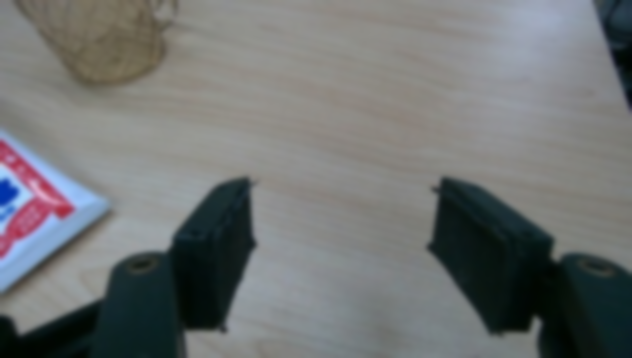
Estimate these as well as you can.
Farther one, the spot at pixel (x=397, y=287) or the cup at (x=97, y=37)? cup at (x=97, y=37)
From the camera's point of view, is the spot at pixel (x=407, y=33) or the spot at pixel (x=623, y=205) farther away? spot at pixel (x=407, y=33)
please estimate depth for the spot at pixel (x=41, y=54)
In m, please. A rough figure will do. 0.25
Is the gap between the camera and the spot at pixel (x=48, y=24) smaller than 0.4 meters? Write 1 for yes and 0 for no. 1
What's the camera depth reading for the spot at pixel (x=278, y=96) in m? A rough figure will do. 0.22
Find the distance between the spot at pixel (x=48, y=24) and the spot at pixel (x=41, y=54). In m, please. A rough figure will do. 0.07
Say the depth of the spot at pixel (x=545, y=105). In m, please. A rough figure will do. 0.22
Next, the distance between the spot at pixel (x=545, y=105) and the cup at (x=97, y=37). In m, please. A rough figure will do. 0.30
